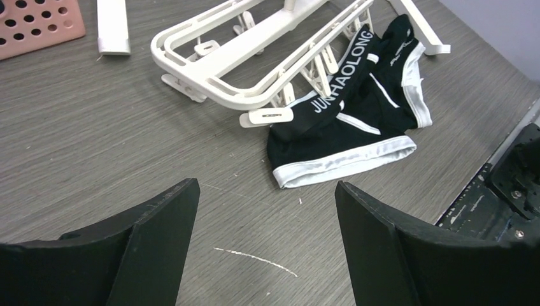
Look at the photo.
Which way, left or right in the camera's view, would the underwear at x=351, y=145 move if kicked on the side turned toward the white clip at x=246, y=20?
right
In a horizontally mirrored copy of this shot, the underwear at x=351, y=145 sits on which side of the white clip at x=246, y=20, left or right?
left
